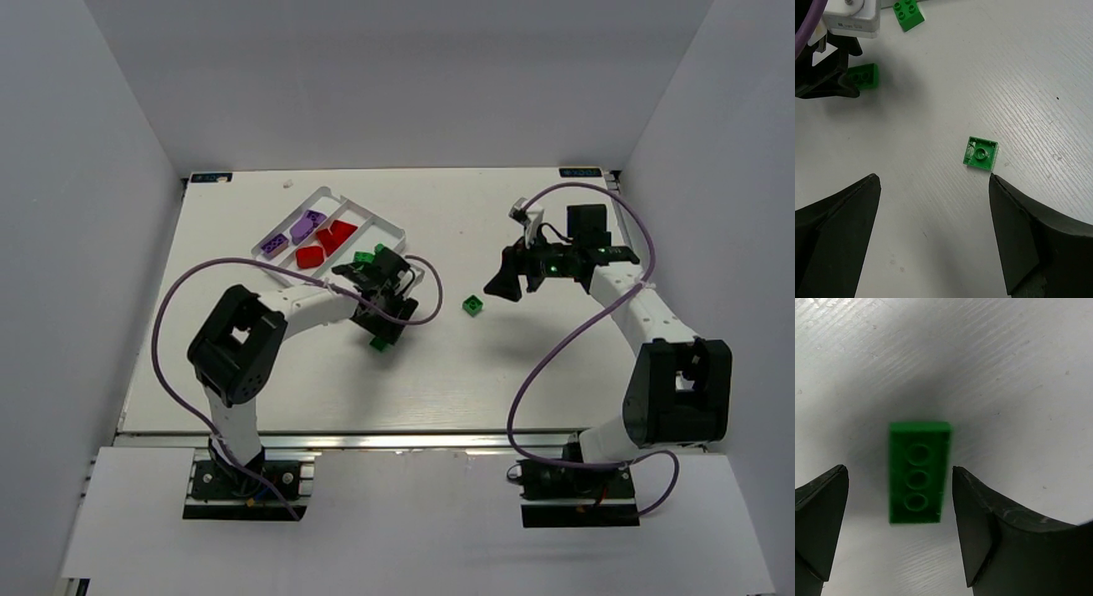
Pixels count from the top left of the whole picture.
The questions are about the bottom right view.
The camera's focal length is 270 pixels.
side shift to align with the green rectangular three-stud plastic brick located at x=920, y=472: 0.011 meters to the right
